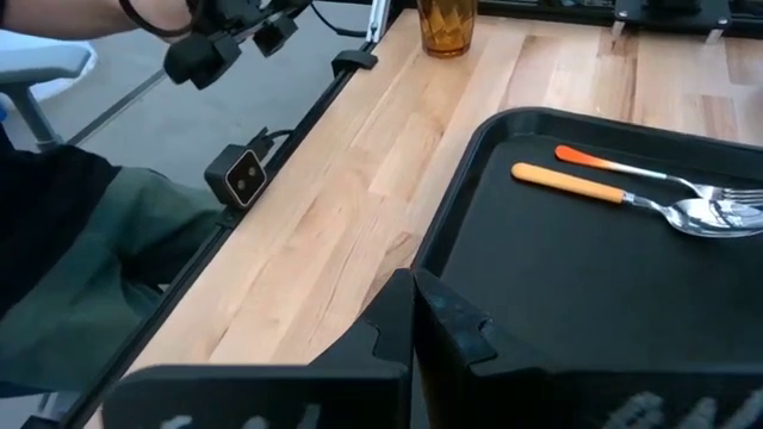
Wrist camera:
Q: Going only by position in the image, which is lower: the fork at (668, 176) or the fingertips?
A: In the image, the fingertips appear lower than the fork at (668, 176).
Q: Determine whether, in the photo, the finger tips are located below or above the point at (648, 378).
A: The finger tips appear above the point at (648, 378) in the photo.
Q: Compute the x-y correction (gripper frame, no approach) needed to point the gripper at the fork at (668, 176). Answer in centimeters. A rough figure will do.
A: In gripper coordinates, pointing the fingers straight at the fork at (668, 176) calls for a shift of 26 cm to the right and 3 cm down.
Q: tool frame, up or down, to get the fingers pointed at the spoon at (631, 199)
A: For pointing at the spoon at (631, 199), the required vertical shift in the tool frame is down.
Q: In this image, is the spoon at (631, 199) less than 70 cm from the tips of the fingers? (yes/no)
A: yes
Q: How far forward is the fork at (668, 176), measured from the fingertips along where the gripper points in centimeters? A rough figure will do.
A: Counting only the direction the gripper points, the fork at (668, 176) is ahead of the jaw tips by 25 cm.
